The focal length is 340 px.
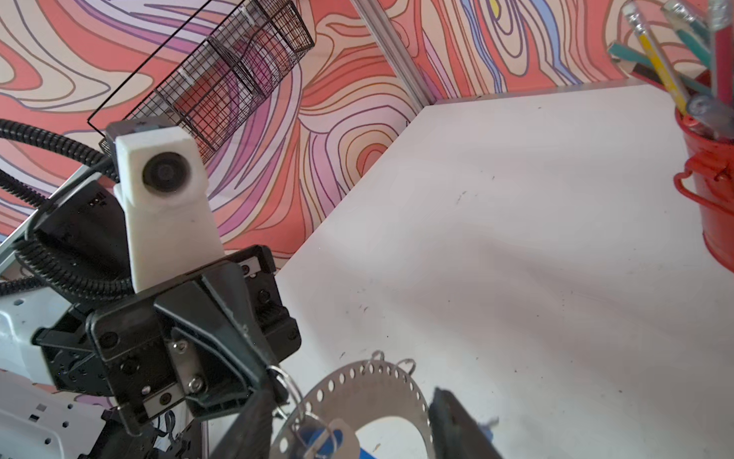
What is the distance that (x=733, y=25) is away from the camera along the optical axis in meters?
0.153

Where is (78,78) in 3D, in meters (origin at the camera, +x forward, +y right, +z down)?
(0.531, -0.490, -0.241)

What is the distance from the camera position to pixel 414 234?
20.01 inches

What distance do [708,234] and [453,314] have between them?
20.9 centimetres

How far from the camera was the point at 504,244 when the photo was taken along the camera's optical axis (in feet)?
1.285

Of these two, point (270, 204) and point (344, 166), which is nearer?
point (270, 204)

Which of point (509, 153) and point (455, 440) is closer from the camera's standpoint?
point (455, 440)

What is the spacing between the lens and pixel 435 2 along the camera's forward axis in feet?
1.986

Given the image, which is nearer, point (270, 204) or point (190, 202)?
point (190, 202)

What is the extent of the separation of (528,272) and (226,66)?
0.590m

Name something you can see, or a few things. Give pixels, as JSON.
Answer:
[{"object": "split ring", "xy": [286, 383]}, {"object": "keyring", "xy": [372, 375]}]

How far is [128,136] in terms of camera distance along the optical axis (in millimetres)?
147

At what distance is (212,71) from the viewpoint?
594 millimetres

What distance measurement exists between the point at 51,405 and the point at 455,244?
19.43 inches

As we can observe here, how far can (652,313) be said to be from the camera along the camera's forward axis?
0.266 m

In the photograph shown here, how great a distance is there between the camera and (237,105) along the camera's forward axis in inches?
24.61

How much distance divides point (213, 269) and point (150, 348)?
48mm

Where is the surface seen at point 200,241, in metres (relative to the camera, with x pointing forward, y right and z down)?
(0.192, -0.098, 0.006)
